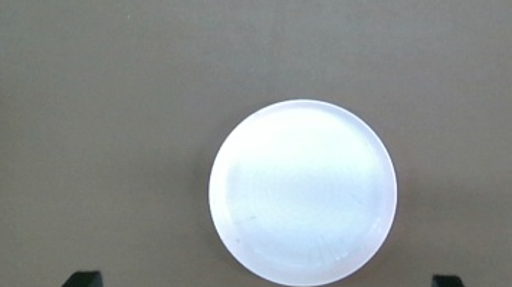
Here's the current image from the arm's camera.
Grasp planning: width of the empty pale pink plate at pixel (301, 191)? No need to be exact.
Around 19 cm, I'd say.
